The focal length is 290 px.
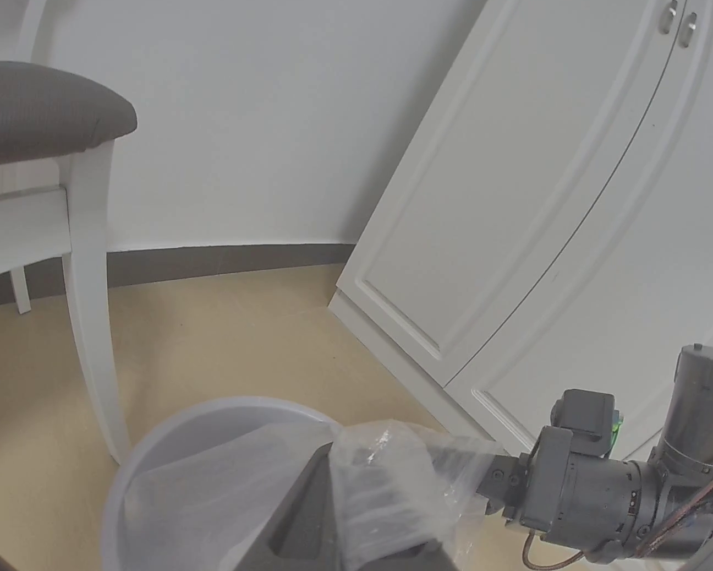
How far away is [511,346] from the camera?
21.11 inches

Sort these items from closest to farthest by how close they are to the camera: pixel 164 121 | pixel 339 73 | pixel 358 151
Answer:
pixel 164 121 → pixel 339 73 → pixel 358 151

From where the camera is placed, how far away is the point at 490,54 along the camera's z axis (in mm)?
477

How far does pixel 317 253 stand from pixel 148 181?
2.000ft

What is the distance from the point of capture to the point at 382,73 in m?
0.67

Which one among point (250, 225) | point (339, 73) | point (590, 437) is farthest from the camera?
point (250, 225)

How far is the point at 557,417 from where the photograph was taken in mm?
150

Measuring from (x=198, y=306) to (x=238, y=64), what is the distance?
519mm

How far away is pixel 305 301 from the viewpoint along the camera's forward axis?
0.83 metres

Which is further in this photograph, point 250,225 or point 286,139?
point 250,225

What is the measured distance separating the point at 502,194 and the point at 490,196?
0.077 feet

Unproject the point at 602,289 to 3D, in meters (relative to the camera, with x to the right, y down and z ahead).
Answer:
(0.447, 0.001, 0.423)

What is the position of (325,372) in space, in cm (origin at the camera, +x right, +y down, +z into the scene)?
(-7.1, 20.0, 63.4)

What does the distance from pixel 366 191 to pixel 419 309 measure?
1.682ft

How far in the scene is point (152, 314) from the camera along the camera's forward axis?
51.7 centimetres

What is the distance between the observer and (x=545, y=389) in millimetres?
497

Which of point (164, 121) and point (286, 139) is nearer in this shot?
point (164, 121)

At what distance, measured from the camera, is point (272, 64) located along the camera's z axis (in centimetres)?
47.9

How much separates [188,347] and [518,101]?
2.681 feet

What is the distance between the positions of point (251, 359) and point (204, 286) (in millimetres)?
250

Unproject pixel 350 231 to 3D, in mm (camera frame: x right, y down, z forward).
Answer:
(-23, -204, 1071)

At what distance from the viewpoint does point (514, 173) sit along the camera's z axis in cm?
49.8

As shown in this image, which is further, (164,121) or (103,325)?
(164,121)
